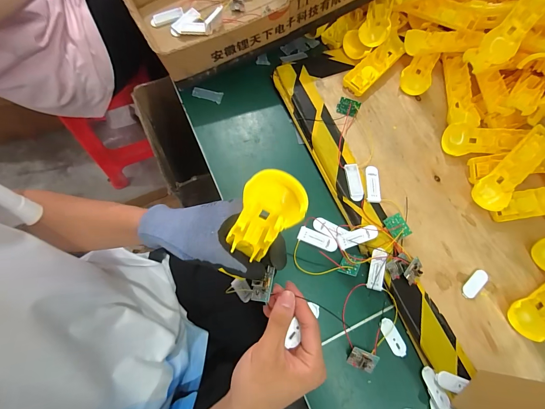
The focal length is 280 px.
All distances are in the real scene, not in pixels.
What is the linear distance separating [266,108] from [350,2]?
22.2cm

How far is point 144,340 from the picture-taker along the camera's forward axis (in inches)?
14.43

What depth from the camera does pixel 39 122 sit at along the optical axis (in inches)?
46.80

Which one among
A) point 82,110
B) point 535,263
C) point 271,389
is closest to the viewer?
point 271,389

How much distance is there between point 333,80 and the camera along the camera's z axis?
48.8 cm

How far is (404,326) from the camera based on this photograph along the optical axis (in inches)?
14.54

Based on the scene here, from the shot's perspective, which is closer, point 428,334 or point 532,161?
point 428,334

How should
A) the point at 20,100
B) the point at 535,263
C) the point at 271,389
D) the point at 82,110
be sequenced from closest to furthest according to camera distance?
1. the point at 271,389
2. the point at 535,263
3. the point at 20,100
4. the point at 82,110

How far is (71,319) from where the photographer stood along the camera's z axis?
0.284 metres

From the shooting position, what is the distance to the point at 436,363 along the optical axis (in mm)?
345

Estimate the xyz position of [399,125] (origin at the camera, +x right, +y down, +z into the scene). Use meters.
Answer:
(0.215, -0.134, 0.466)

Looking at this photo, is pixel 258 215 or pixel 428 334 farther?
pixel 428 334

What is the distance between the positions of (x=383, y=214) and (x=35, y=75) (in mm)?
757

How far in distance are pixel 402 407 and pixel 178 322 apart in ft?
1.043

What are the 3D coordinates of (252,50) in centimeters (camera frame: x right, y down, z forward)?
(-3.0, -24.6, 45.9)

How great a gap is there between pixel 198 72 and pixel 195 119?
71mm

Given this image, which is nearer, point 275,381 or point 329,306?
point 275,381

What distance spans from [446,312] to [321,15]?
1.606 ft

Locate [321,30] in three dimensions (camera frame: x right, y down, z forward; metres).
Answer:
(0.091, -0.319, 0.519)

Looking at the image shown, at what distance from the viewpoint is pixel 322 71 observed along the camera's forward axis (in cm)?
49.4

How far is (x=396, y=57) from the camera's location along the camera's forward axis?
48.8 centimetres

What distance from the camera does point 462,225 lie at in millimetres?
411

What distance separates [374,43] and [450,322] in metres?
0.457
